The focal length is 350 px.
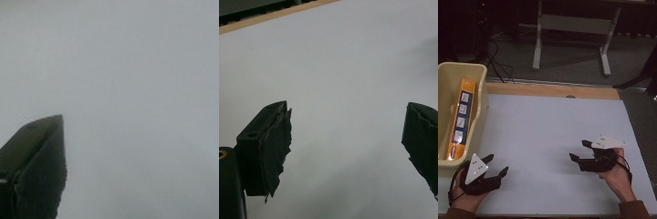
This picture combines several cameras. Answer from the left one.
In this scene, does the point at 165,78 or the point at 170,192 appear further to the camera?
the point at 165,78

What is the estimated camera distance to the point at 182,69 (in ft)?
0.929

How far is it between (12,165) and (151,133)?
176 millimetres

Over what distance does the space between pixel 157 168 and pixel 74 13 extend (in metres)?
0.194

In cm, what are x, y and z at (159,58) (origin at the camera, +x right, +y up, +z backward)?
(4.3, 4.3, -29.6)

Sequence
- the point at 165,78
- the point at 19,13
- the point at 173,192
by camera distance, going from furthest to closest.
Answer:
the point at 19,13 → the point at 165,78 → the point at 173,192

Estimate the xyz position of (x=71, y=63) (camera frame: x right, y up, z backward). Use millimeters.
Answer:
(-32, 39, -300)

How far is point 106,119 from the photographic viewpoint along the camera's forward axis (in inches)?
10.07

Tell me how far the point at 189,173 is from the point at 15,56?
18.3 centimetres

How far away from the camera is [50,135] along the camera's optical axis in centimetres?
8.9

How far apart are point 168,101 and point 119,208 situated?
94 mm

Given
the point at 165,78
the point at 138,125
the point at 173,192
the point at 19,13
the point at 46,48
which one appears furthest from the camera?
the point at 19,13

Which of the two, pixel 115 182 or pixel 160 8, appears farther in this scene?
pixel 160 8

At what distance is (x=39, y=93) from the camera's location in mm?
279

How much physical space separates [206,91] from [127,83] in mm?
63

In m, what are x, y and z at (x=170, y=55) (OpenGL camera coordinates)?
(0.053, 0.046, -0.296)

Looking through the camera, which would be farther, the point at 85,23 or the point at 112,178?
the point at 85,23

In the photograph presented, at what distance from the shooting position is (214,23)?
0.322m

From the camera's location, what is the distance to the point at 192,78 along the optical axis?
27.6cm

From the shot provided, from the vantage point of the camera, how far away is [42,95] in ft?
0.912

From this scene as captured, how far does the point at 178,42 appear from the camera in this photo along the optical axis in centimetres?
30.8

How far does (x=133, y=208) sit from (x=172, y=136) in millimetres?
60

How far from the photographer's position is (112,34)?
1.055ft
